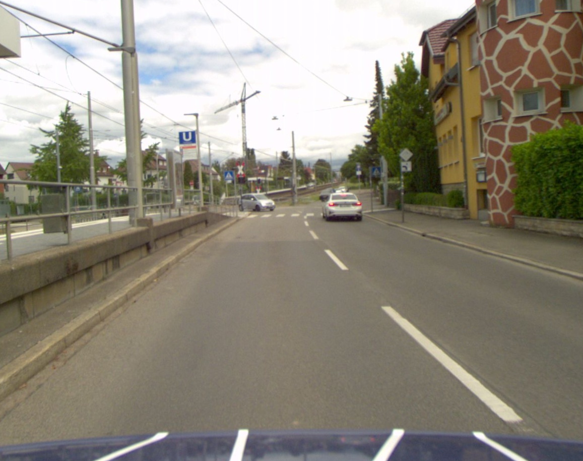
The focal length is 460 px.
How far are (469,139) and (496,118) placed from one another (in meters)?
3.55

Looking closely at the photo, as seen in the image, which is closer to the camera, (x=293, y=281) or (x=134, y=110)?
(x=293, y=281)

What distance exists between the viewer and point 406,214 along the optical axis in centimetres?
2673

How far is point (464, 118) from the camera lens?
751 inches

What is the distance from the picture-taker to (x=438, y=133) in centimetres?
2668

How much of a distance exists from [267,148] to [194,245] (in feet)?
158

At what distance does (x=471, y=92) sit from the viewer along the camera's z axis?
727 inches

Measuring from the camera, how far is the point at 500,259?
1095 cm

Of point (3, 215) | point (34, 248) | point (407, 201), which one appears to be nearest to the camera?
point (3, 215)

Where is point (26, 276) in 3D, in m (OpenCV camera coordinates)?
(-2.99, 0.51, 4.91)

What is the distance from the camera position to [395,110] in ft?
90.8

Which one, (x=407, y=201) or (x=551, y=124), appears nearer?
(x=551, y=124)

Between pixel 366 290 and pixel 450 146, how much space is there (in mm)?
17244

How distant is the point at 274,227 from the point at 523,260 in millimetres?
12854

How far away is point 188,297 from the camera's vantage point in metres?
7.48

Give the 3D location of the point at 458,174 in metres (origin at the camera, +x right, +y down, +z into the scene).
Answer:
(7.32, -2.55, 21.35)

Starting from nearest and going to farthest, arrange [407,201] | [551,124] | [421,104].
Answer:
[551,124], [421,104], [407,201]

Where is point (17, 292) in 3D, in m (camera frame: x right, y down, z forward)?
(-2.89, 0.65, 4.58)

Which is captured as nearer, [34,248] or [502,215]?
[34,248]

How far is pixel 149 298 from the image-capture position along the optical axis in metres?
7.36

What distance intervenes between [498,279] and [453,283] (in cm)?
99

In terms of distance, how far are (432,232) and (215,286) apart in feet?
34.6

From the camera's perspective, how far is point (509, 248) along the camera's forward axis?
1224cm
